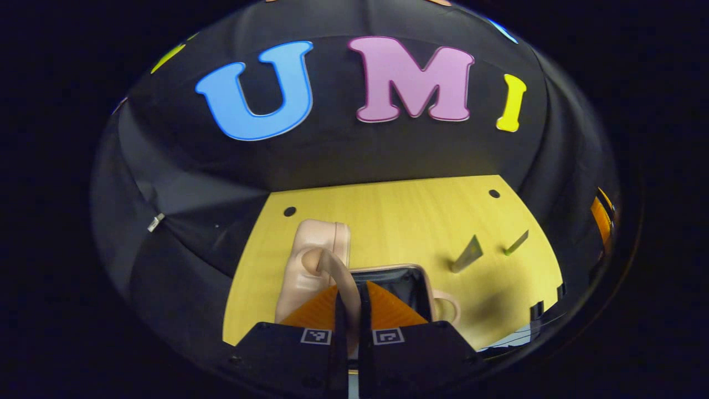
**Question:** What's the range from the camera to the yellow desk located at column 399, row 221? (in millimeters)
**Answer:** The depth is 577mm.

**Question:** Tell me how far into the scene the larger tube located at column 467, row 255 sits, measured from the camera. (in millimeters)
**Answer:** Somewhere near 365mm.

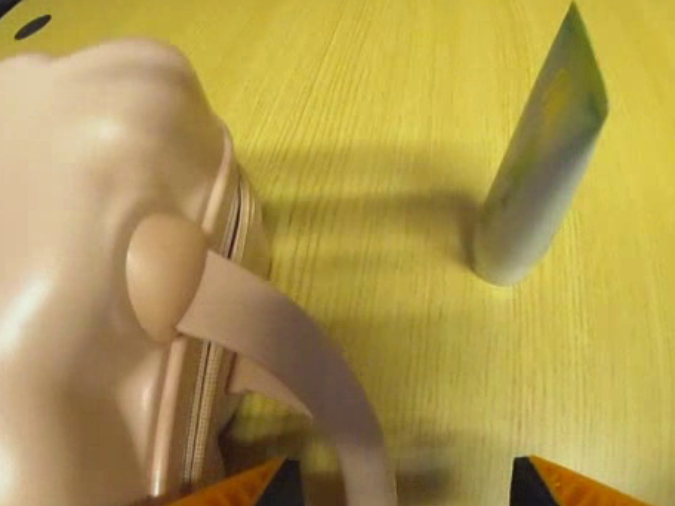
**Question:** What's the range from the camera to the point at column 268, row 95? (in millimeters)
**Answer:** The depth is 327mm.

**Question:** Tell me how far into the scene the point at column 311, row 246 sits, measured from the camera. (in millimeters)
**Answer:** Somewhere near 265mm.

